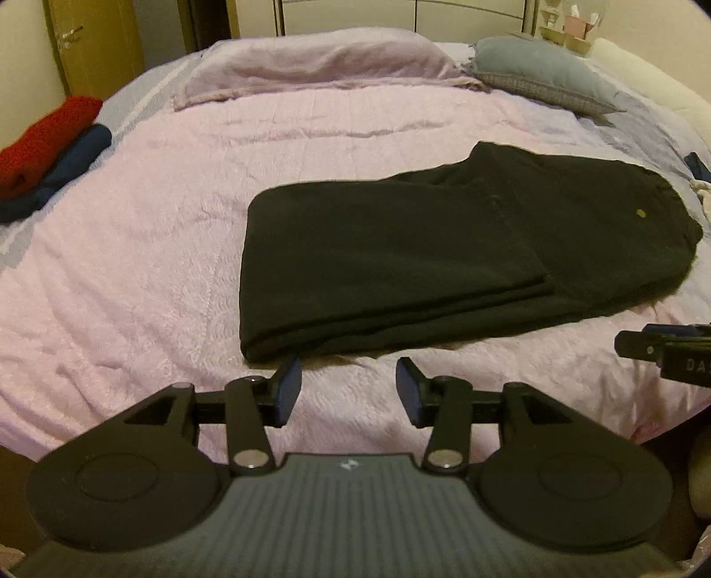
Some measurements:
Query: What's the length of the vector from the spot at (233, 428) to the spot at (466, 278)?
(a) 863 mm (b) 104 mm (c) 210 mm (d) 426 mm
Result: (c)
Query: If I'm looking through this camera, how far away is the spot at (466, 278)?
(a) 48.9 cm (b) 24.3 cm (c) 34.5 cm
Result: (b)
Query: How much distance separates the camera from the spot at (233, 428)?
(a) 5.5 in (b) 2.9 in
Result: (b)
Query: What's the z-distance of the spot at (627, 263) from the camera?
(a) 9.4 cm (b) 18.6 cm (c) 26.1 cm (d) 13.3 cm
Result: (c)
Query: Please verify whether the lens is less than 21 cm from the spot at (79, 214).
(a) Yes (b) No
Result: (b)
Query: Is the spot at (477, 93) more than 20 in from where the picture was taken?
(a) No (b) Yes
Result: (b)
